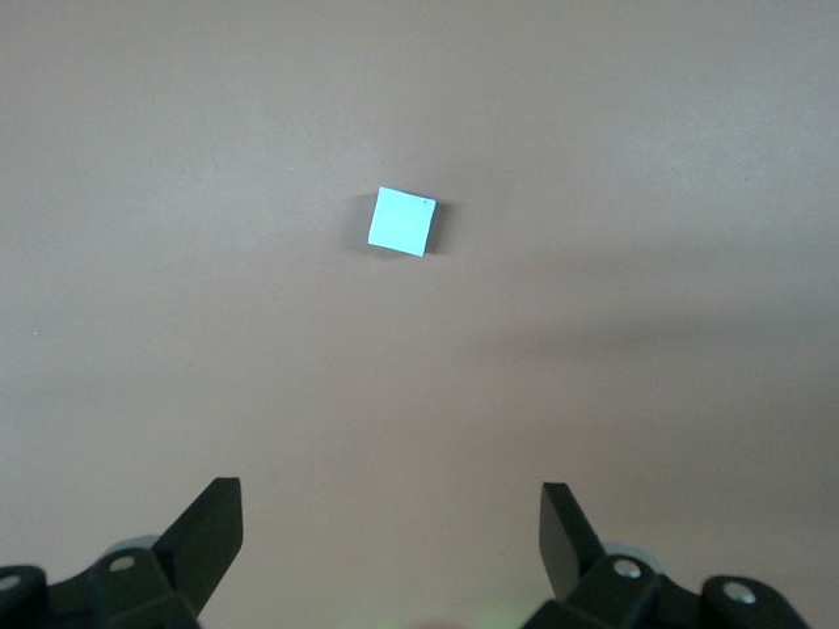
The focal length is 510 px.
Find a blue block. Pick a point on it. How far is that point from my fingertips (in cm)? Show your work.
Where the fingertips would meet: at (391, 512), depth ≈ 16.4 cm
Blue block: at (400, 228), depth ≈ 52.5 cm
Forward = object depth − fingertip depth = 52.5 − 16.4 = 36.1 cm
Right of the fingertips ≈ -1.4 cm
Down from the fingertips ≈ -15.7 cm
Distance = √(forward² + right² + down²) = √(36.1² + (-1.4)² + (-15.7)²) = 39.4 cm
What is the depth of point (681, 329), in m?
0.593
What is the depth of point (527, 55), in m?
0.543
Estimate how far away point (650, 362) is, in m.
0.601
